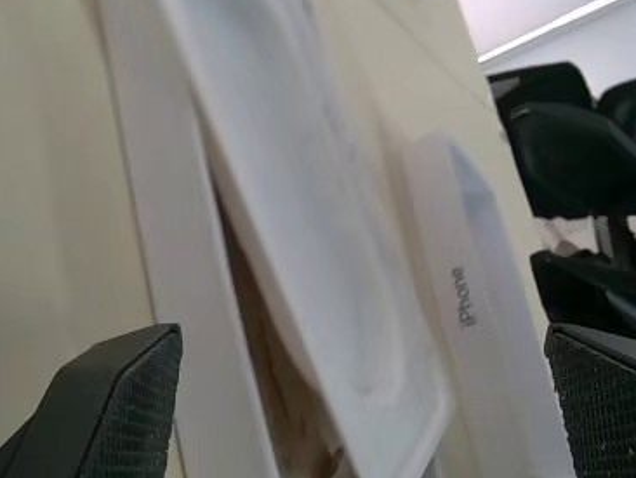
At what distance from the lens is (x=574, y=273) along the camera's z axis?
0.674ft

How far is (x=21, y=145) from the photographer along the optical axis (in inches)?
5.22

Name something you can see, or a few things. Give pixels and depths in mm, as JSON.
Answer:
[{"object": "box", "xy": [174, 266], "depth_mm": 151}]

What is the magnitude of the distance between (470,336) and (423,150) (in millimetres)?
104

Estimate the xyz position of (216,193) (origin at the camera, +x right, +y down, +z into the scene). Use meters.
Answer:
(-0.024, -0.010, 0.165)

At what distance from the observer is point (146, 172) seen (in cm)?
15.8

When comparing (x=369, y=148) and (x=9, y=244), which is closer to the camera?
(x=9, y=244)

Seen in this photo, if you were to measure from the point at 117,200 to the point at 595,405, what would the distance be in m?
0.107

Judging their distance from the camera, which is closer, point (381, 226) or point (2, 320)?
point (2, 320)

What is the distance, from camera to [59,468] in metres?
0.064

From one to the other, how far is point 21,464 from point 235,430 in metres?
0.078

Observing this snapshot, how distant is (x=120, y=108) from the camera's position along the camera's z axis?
0.536ft

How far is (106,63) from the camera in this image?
166 mm

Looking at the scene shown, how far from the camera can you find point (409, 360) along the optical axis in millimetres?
235

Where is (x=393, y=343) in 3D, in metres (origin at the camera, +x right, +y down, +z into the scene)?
(0.025, 0.036, 0.230)

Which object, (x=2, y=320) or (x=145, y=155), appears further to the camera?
(x=145, y=155)

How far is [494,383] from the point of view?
32.7 cm

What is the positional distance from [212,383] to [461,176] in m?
0.268
